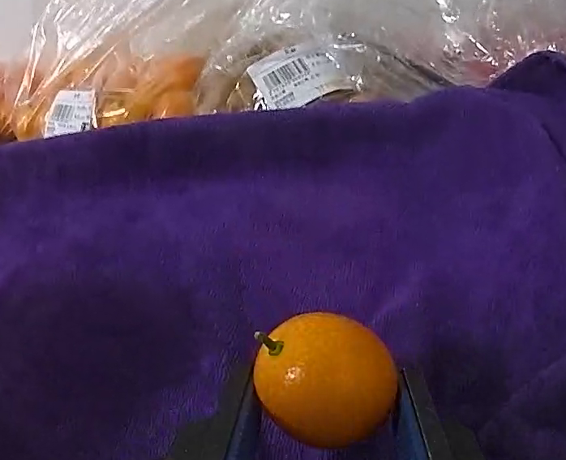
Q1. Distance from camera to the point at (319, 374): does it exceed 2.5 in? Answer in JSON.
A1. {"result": true}

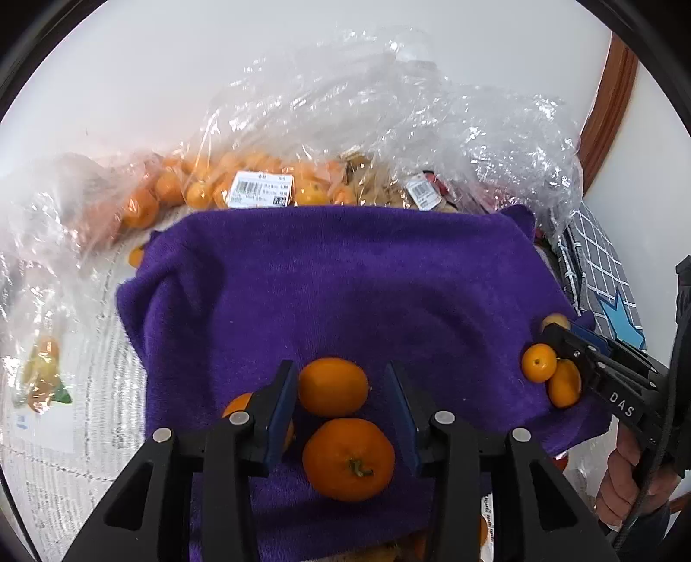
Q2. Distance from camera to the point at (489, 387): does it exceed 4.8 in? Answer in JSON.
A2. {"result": true}

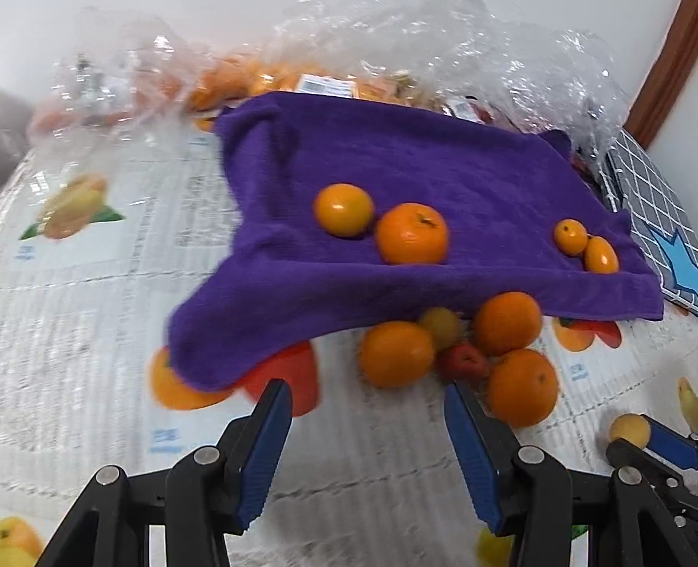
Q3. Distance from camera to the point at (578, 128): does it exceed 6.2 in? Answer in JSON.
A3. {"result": true}

